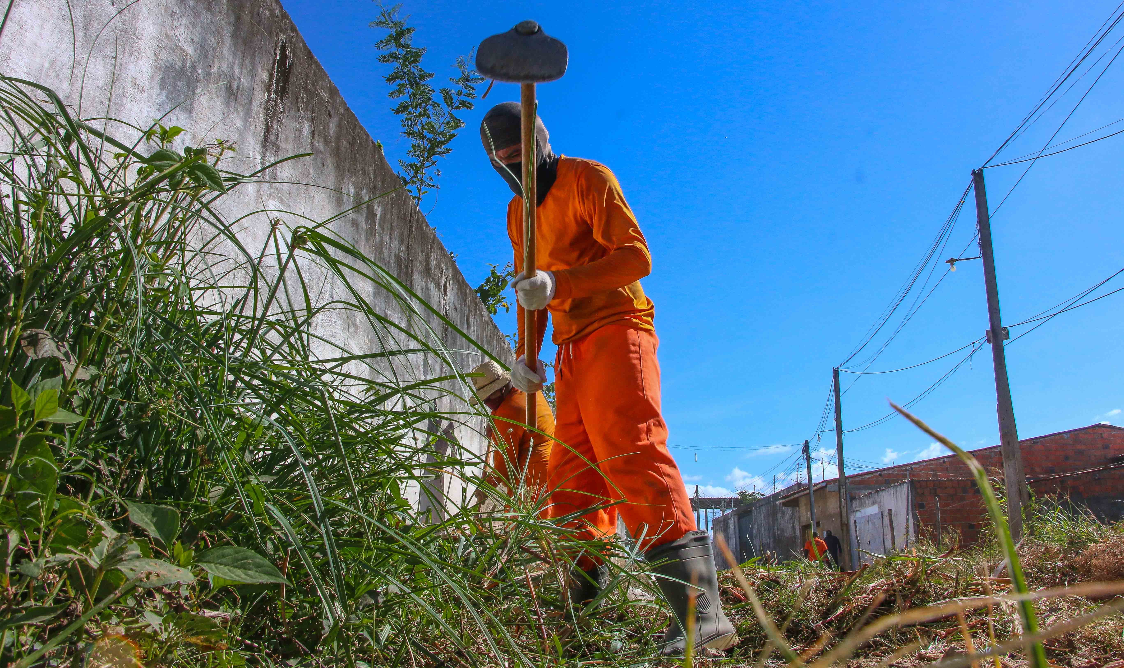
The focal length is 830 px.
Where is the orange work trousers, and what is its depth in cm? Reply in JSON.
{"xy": [614, 441], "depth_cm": 247.4}
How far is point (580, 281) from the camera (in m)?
2.673
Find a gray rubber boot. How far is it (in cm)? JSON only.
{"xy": [681, 588], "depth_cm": 226.4}
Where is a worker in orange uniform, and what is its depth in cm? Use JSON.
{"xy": [601, 377], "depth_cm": 259.4}
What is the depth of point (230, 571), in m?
1.320
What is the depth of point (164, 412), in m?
1.462
